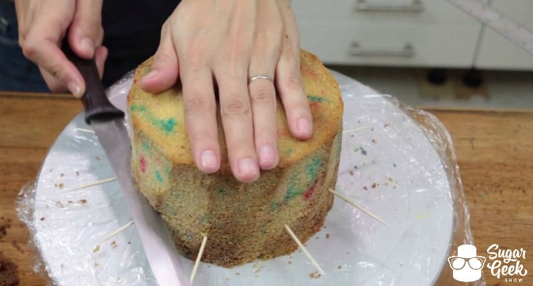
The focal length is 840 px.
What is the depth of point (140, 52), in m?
0.79
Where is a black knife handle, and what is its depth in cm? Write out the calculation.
Position in the image: (92, 89)
Edges: (66, 41), (106, 119)
Apparent size = sqrt((106 - 66)^2 + (119 - 41)^2) = 88 px
True size: about 6.4 cm
Distance from the camera = focal length * true size / apparent size = 840 * 6.4 / 88 = 61.1 cm
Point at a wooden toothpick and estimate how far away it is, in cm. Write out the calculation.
Position in the image: (357, 206)
Edges: (329, 189), (386, 223)
Apparent size = sqrt((386 - 329)^2 + (223 - 189)^2) = 66 px
True size: about 4.9 cm
Distance from the camera = focal length * true size / apparent size = 840 * 4.9 / 66 = 62.4 cm
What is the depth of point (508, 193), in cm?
69.1
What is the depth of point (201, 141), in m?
0.54
